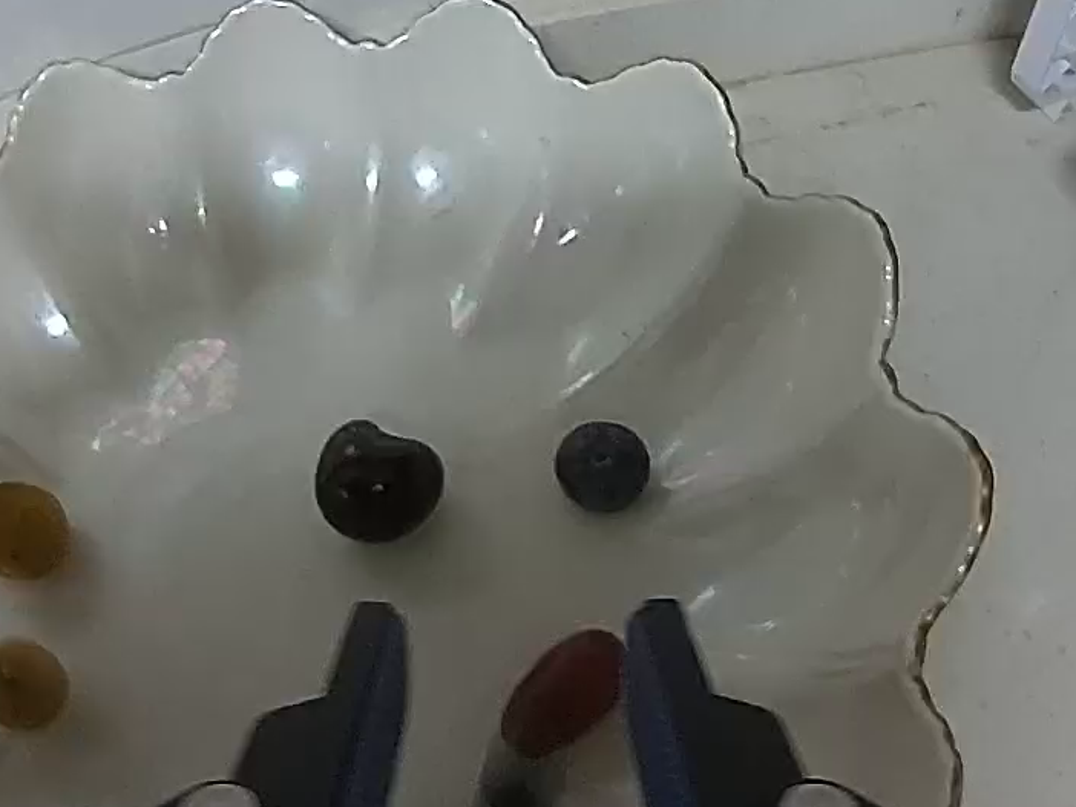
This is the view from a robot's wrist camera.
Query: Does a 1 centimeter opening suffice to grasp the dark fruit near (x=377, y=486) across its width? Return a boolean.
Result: false
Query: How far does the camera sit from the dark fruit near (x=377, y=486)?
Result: Close to 21 centimeters.
